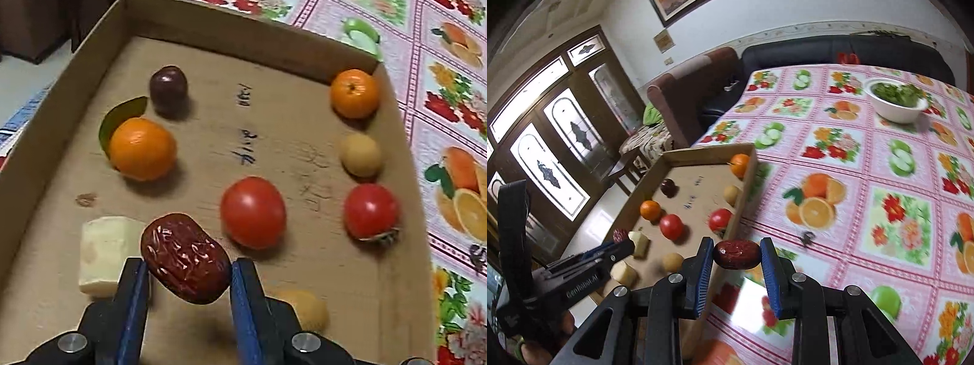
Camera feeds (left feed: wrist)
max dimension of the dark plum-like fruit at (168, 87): 3 centimetres
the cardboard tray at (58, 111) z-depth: 20 centimetres
